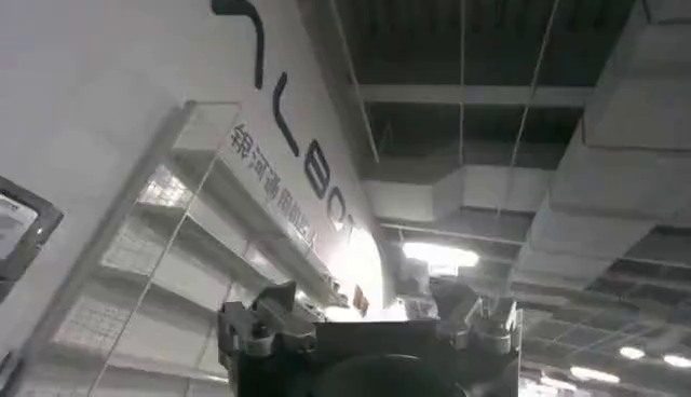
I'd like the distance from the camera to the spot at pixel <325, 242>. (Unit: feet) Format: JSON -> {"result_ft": 13.9}
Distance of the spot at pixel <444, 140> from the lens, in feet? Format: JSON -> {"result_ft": 18.2}
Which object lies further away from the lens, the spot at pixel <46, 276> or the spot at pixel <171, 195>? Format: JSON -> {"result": "spot at pixel <171, 195>"}
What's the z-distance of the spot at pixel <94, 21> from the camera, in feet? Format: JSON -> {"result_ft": 4.7}
